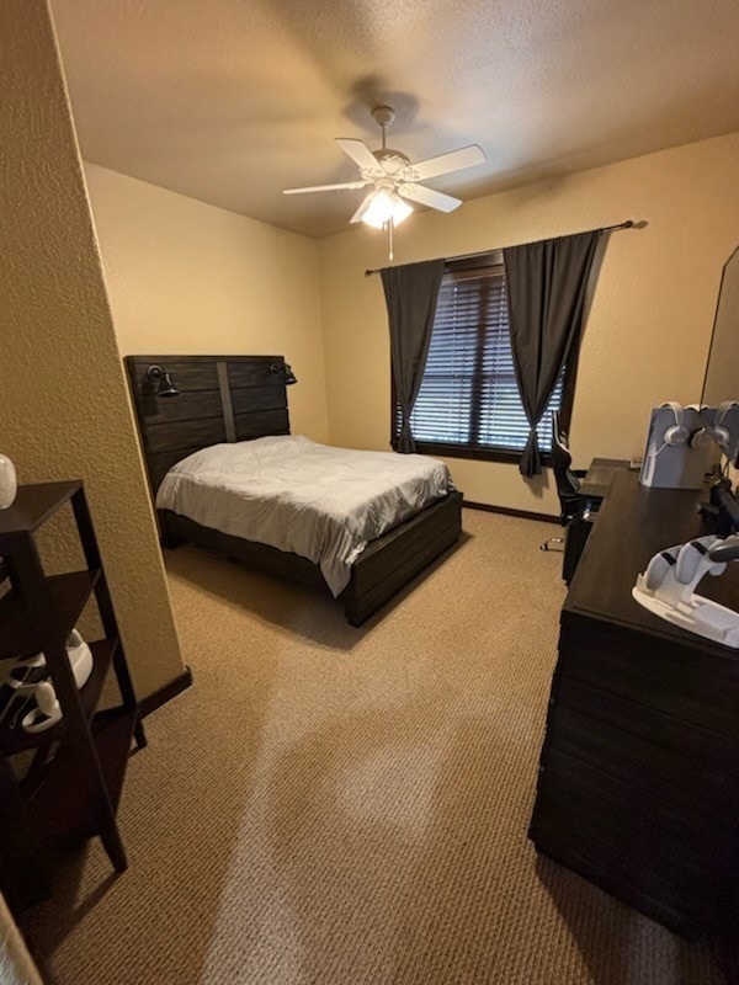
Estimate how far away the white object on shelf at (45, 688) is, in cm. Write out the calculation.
Edge pixels: (87, 644), (24, 731)
Physical size ≈ 28.6 cm
Size in pixels = √((87 − 24)² + (731 − 644)²) = 107 px
Focal length ≈ 400 px
Depth = focal length × physical size / size in pixels = 400 × 28.6 / 107 = 106.9 cm
